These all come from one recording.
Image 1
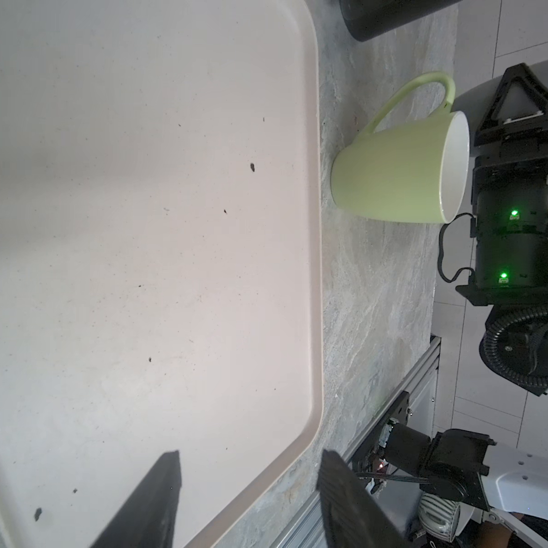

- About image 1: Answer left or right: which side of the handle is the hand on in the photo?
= left
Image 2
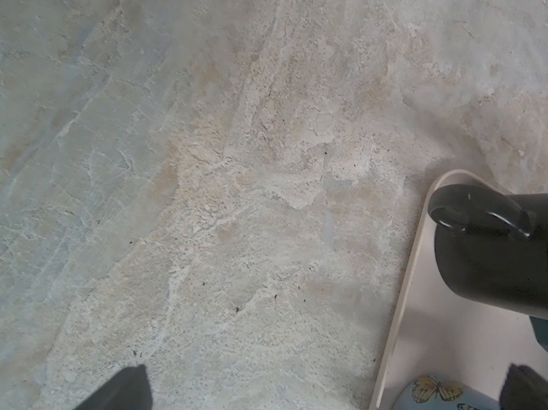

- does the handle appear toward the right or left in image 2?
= right
